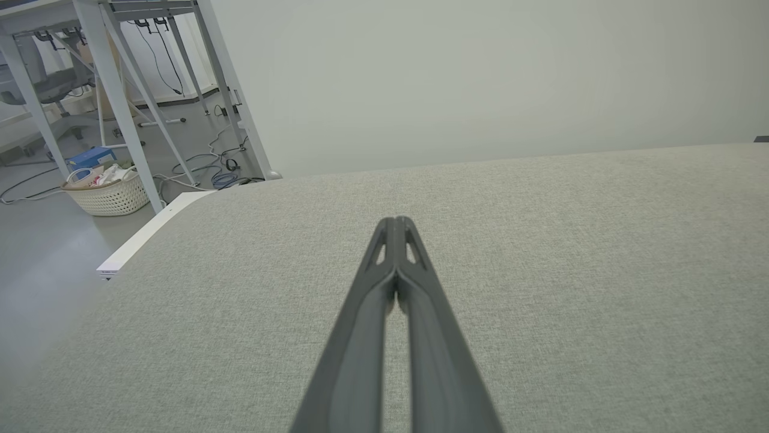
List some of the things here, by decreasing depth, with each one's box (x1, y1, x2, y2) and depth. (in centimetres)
1. coiled blue cable: [211, 173, 238, 189]; 136.1 cm
2. blue box: [67, 147, 117, 179]; 127.9 cm
3. white wicker basket: [61, 170, 149, 216]; 114.7 cm

